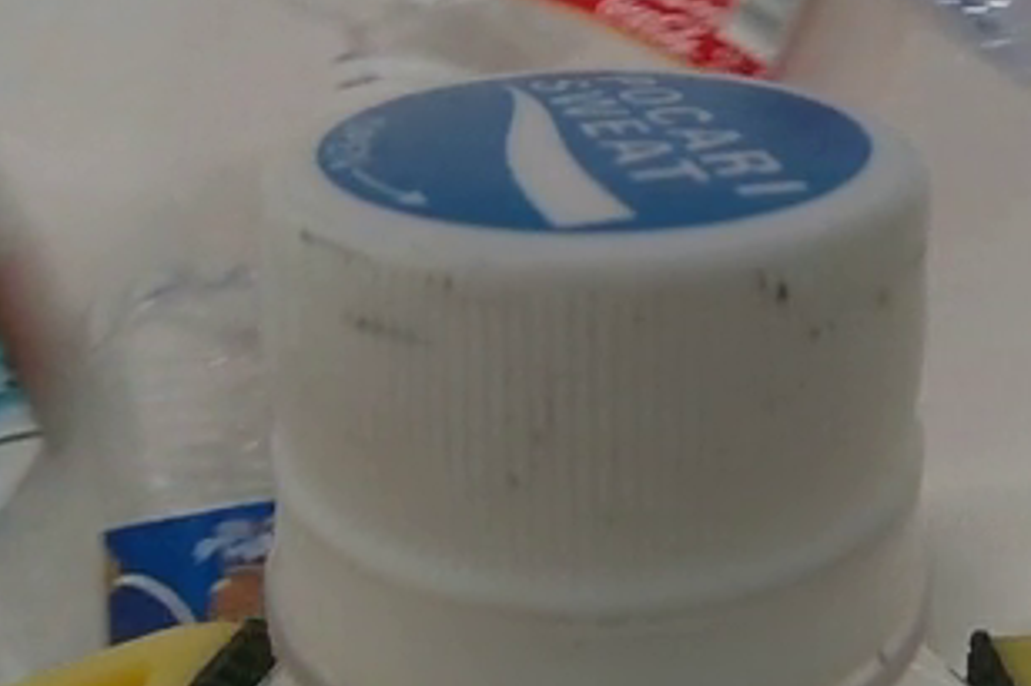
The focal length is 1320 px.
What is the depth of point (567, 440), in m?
0.071
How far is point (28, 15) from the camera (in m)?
0.453
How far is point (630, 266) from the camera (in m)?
0.069
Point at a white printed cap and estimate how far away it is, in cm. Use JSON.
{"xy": [600, 316], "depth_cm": 6.9}
